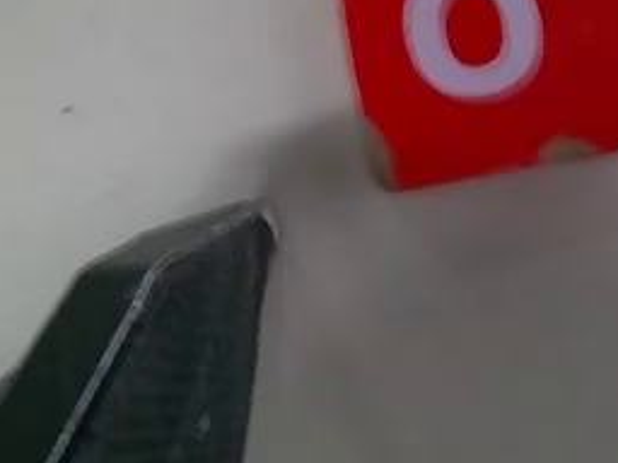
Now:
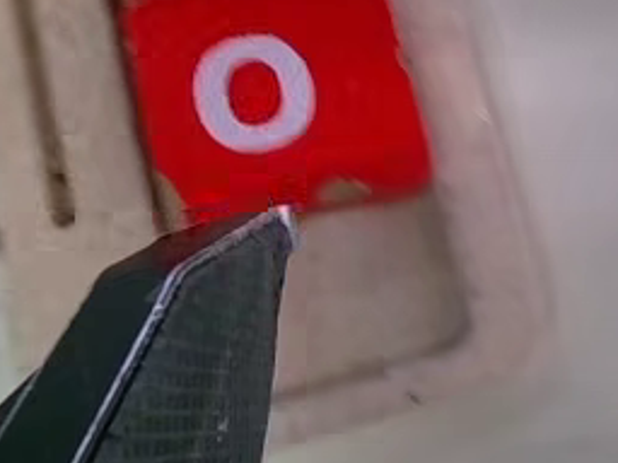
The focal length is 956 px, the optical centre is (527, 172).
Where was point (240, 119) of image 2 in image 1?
moved
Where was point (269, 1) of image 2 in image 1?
moved
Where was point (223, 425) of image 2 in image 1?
on the gripper
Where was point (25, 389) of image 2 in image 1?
on the gripper
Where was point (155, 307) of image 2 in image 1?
on the gripper
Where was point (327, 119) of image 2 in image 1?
moved
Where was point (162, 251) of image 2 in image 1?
on the gripper
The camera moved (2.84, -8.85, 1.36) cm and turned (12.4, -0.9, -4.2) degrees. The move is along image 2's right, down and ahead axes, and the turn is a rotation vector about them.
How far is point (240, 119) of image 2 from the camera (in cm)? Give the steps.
Match in image 1: it moved, so can't triangulate
Depth ≈ 11.3 cm
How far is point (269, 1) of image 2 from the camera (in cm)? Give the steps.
Match in image 1: it moved, so can't triangulate
Depth ≈ 11.5 cm
